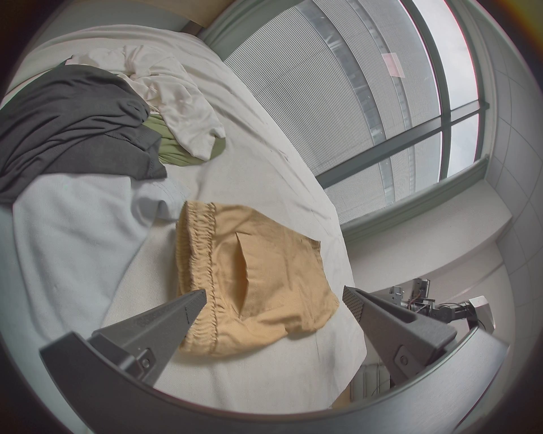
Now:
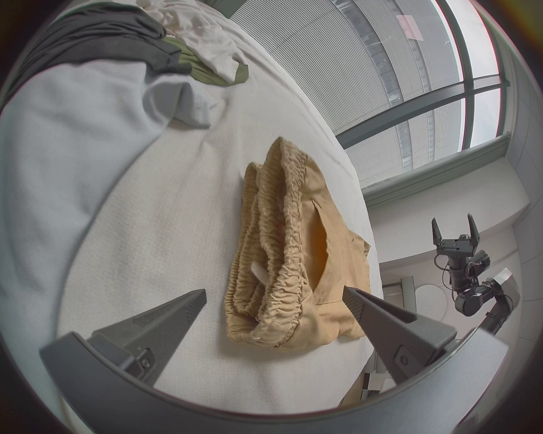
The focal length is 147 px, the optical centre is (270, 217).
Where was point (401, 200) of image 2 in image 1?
[384, 232]
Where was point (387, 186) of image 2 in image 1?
[369, 219]
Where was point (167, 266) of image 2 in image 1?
hidden
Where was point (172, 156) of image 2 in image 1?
[156, 251]
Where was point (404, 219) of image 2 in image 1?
[388, 250]
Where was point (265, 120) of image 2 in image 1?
[236, 192]
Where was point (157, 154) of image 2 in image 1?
[146, 251]
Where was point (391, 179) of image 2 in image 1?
[373, 212]
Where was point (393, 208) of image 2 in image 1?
[377, 239]
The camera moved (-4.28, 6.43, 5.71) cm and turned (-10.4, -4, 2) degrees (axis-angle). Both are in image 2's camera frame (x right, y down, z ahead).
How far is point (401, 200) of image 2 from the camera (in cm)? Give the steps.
In image 1: (384, 232)
Lens distortion: too large to triangulate
Depth ≈ 151.3 cm
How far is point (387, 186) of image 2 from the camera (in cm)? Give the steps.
In image 1: (369, 219)
Lens distortion: too large to triangulate
Depth ≈ 139.2 cm
